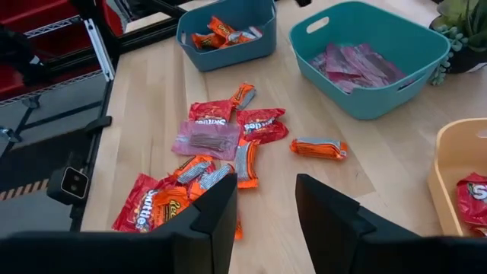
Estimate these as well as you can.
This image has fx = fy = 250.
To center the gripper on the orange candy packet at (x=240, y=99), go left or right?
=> Left
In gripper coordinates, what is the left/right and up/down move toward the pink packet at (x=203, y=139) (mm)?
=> Left: 81 mm, then down: 90 mm
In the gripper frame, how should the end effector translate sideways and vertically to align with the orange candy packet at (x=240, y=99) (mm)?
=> Left: 19 mm, then down: 31 mm
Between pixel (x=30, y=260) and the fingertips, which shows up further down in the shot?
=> Pixel (x=30, y=260)
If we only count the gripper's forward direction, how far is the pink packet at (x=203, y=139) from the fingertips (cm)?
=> 28.8 cm
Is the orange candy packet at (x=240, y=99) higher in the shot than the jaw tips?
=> Yes
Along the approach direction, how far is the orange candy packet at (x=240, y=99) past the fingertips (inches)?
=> 13.2 in
